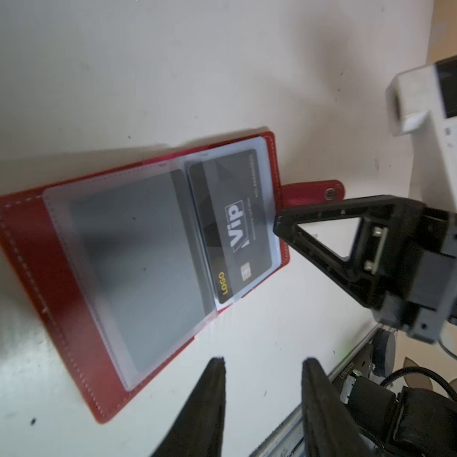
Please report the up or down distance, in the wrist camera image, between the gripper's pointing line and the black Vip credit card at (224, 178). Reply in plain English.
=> The black Vip credit card is 4.1 cm up.
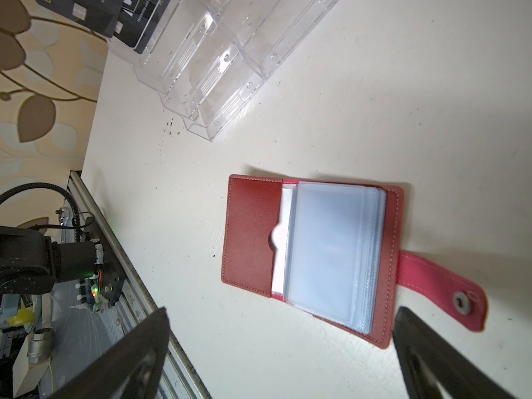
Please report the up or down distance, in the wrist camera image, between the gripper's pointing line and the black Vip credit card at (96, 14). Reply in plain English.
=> The black Vip credit card at (96, 14) is 13.9 cm up.
